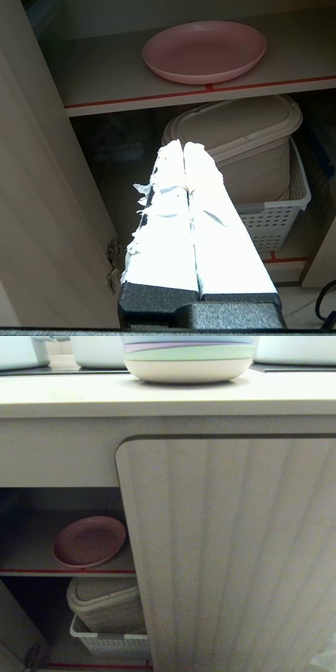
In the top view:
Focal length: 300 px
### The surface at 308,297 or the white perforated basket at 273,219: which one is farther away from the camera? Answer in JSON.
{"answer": "surface at 308,297"}

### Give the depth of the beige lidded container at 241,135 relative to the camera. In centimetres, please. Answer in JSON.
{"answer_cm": 51.7}

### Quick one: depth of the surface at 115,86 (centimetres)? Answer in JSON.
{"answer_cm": 48.5}

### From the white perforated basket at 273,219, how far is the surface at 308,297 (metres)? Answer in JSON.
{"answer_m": 0.251}

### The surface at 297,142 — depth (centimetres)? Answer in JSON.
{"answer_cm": 72.9}

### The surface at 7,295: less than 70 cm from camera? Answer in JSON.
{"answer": true}

